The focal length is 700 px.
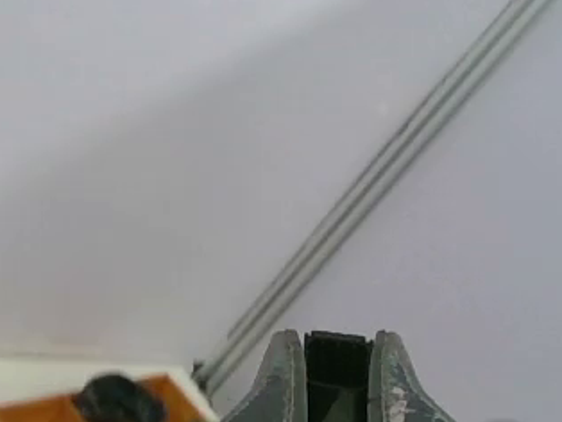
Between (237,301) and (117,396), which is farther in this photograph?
(237,301)

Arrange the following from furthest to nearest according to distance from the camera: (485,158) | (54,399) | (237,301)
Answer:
(237,301), (485,158), (54,399)

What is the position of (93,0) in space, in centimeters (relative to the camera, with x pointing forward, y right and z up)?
(56.1, -14.1, 16.0)

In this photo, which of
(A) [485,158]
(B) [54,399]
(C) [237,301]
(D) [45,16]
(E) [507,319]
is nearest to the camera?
(D) [45,16]

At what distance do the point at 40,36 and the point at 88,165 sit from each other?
0.141 meters

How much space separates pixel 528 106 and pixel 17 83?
58.3 centimetres

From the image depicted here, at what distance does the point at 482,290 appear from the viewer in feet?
2.726

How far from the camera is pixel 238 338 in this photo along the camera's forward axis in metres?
0.989

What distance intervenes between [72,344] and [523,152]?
580 mm

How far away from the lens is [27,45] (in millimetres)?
555

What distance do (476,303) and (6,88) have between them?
561mm

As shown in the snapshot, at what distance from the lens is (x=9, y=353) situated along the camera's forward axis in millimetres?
755

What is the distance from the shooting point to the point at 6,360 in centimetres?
74.7

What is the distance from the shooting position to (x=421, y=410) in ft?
0.313

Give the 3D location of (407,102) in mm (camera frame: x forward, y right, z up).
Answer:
(890, 162, 137)

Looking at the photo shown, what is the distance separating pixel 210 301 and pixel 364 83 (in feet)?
1.128

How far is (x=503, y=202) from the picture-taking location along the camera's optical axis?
840mm

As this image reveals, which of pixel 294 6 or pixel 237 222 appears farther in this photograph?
pixel 237 222

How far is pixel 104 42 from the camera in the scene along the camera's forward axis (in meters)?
0.590

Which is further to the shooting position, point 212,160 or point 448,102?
point 448,102

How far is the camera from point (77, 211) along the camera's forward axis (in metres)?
0.692

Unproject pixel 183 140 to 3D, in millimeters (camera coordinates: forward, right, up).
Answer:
(711, -95, 69)

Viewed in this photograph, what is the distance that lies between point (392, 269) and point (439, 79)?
0.830 feet
